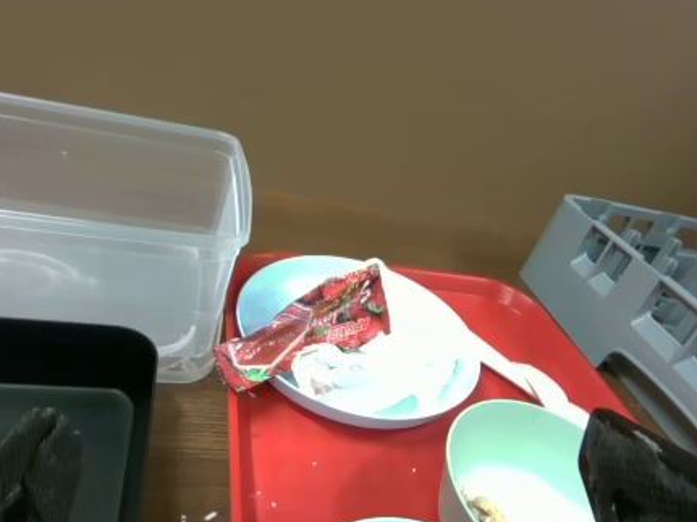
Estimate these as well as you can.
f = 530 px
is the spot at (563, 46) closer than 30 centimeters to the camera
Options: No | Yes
No
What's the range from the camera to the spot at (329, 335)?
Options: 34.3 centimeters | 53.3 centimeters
34.3 centimeters
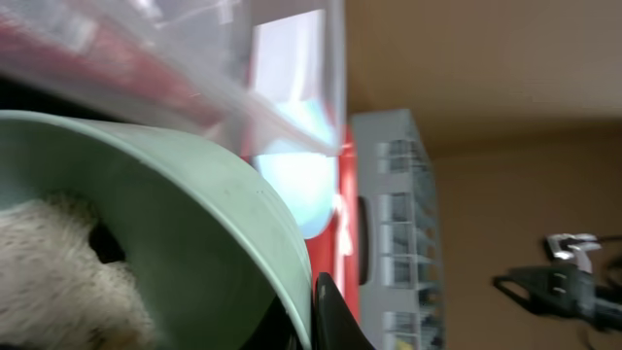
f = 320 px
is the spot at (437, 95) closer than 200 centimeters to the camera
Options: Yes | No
Yes
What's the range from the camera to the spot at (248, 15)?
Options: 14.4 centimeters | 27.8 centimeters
27.8 centimeters
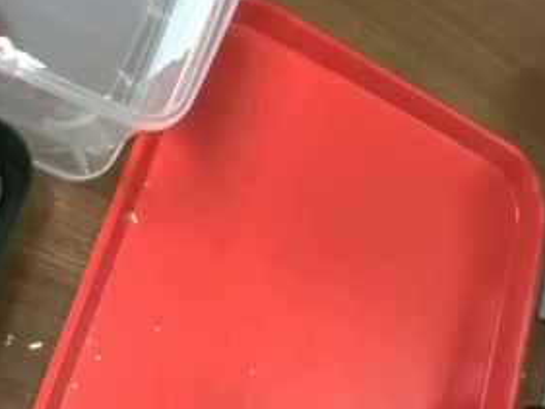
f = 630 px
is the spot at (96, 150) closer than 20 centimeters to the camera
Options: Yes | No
No
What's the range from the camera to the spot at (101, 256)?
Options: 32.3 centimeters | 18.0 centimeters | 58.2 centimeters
32.3 centimeters
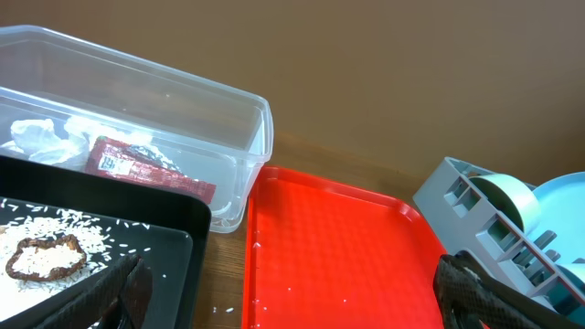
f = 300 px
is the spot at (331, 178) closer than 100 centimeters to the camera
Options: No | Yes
Yes
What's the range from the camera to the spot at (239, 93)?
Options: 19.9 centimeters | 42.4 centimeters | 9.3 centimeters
42.4 centimeters
